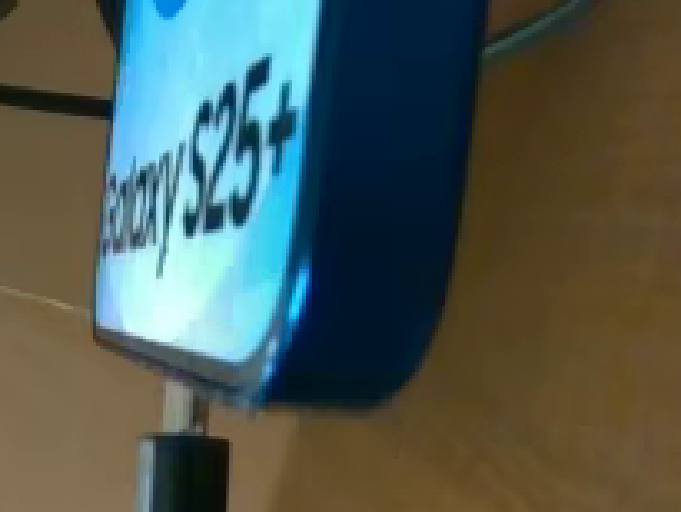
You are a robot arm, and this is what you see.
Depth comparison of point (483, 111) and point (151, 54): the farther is point (483, 111).
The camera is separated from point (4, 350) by seven hundred seventy-seven millimetres.
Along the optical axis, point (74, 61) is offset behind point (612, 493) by three hundred twenty-three millimetres.
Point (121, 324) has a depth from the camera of ninety-two millimetres.
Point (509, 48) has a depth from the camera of six hundred seventy-one millimetres.
